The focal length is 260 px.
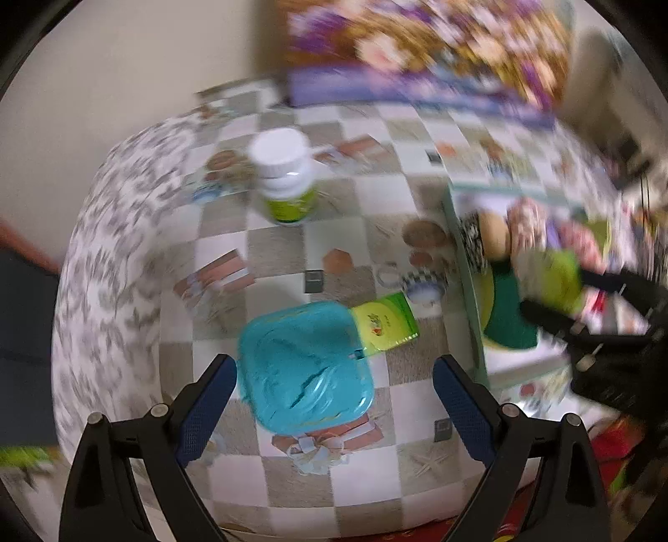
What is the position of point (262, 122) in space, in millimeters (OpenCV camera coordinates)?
(-114, -267, 343)

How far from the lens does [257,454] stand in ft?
0.676

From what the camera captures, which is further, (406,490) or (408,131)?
(408,131)

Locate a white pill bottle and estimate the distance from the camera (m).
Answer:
(284, 184), 0.208 m

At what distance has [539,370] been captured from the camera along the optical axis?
217 mm

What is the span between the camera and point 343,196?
0.290 m

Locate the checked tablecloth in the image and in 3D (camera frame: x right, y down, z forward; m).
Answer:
(276, 259), at (-0.060, -0.029, 0.268)

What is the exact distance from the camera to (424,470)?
7.70 inches

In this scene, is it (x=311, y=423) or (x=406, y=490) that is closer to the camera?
(x=311, y=423)

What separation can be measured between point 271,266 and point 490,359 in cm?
25.5

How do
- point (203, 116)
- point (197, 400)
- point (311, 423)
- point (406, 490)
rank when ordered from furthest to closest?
1. point (203, 116)
2. point (406, 490)
3. point (311, 423)
4. point (197, 400)

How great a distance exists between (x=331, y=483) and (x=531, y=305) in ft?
0.756

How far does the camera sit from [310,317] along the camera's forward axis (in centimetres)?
16.1

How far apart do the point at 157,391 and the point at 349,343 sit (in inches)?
9.35

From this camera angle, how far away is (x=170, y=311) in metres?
0.253

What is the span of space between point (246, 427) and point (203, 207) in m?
0.269

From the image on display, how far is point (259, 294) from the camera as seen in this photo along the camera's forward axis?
0.839 ft

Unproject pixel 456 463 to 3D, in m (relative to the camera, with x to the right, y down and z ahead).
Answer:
(0.127, 0.183, 0.195)

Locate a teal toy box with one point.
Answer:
(303, 371)

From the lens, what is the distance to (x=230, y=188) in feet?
0.985
